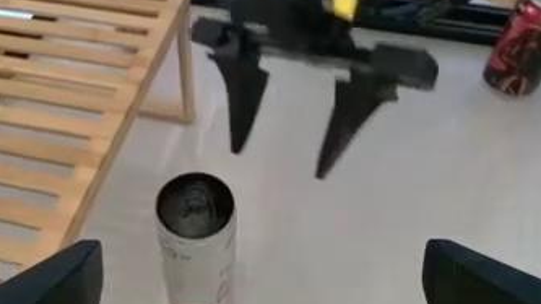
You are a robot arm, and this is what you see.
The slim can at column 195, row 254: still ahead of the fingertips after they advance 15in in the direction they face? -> no
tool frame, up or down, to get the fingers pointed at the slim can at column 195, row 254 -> It's down in the gripper's frame.
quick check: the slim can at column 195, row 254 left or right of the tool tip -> Going by the photo, left.
